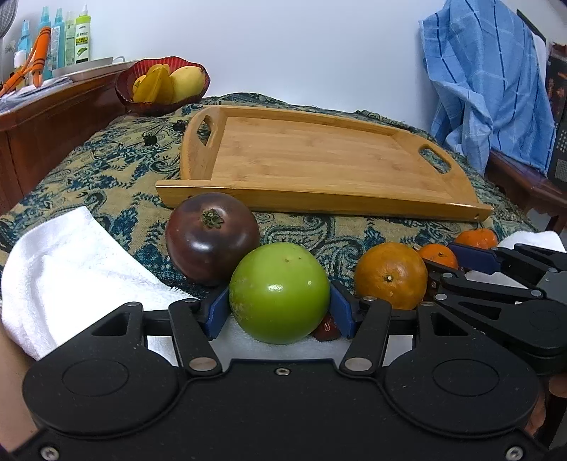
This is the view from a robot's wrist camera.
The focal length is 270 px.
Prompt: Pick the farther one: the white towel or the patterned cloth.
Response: patterned cloth

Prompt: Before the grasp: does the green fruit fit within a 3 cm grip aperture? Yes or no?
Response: no

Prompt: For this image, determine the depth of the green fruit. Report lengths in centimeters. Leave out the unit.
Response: 12.1

